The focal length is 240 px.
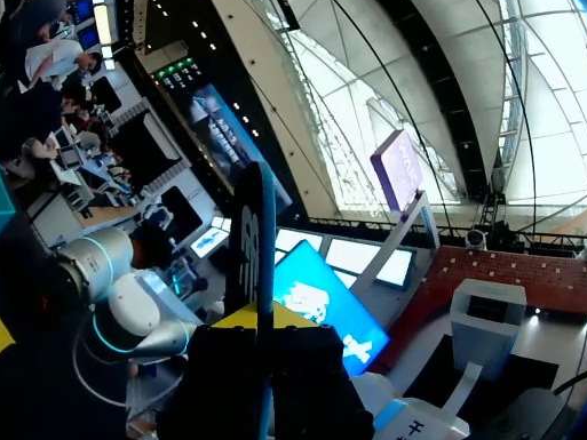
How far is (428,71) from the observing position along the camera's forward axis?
274.8 centimetres

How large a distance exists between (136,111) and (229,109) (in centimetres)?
254.0

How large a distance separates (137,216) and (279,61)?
15.288 feet

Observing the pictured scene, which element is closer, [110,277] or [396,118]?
[110,277]

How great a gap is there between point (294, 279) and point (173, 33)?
7.418 metres

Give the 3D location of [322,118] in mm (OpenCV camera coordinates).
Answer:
(676, -2258, 5054)

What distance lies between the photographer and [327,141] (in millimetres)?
5320

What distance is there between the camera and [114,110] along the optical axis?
452.7cm

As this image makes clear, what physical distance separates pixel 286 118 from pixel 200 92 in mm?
2440

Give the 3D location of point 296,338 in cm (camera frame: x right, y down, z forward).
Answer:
(0.2, 4.2, 7.8)

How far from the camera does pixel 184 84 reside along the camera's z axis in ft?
17.060

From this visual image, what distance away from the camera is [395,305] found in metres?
2.406

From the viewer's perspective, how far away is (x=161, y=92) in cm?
515.0

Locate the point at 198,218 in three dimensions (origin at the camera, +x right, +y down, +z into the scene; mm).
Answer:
(-2421, -16, 5862)

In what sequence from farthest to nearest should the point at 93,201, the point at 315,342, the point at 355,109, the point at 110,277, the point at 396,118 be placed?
the point at 355,109 > the point at 396,118 > the point at 93,201 > the point at 110,277 > the point at 315,342

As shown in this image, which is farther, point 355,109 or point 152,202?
point 355,109

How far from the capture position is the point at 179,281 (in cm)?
478.9

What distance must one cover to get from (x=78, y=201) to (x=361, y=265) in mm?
3460

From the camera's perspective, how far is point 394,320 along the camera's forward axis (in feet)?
7.359

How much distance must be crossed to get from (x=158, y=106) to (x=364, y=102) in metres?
5.183

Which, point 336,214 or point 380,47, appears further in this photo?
point 336,214

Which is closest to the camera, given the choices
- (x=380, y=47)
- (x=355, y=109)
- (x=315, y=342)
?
(x=315, y=342)

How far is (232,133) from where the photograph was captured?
5.820 metres
